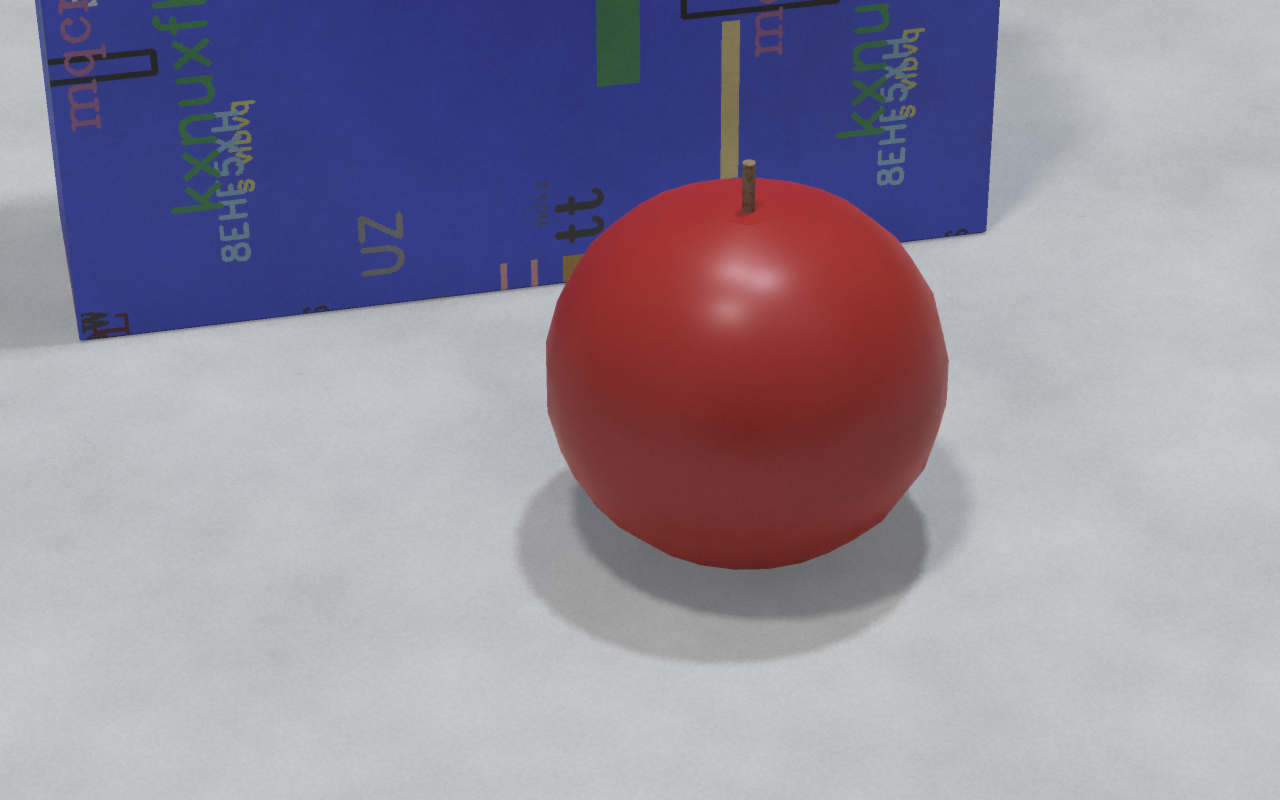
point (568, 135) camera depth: 28.1 inches.
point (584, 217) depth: 28.6 inches.
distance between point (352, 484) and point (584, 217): 3.7 inches.
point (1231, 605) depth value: 24.9 inches.
